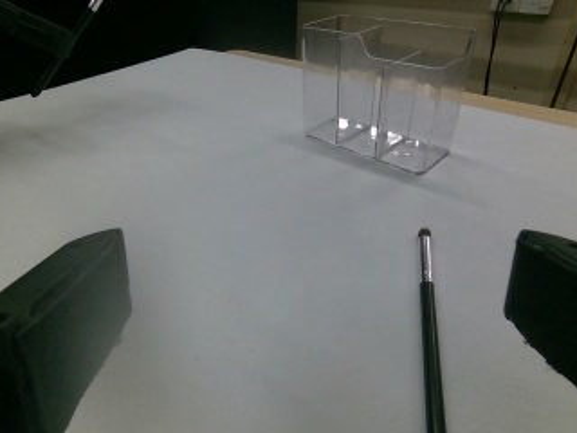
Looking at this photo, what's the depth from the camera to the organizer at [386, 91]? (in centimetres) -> About 30.0 centimetres
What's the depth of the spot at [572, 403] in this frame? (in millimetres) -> About 166 millimetres
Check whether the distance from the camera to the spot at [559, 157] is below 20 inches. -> Yep
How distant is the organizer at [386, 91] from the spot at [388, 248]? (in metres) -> About 0.127 metres
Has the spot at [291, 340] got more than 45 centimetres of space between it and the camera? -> Nope
